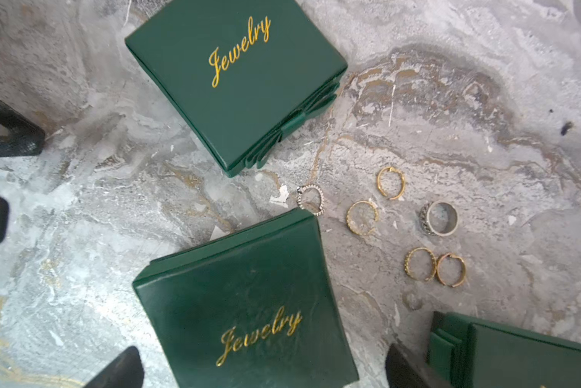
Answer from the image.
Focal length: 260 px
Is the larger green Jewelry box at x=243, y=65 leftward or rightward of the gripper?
left
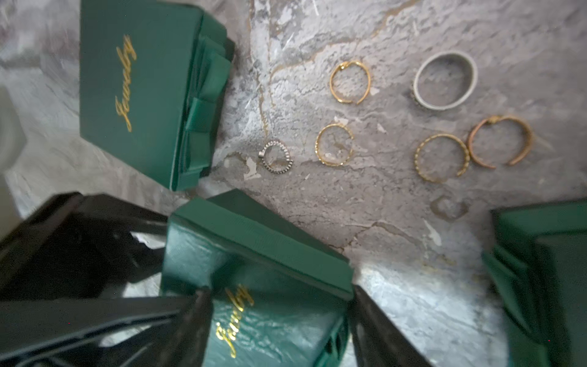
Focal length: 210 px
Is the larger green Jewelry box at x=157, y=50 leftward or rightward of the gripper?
left
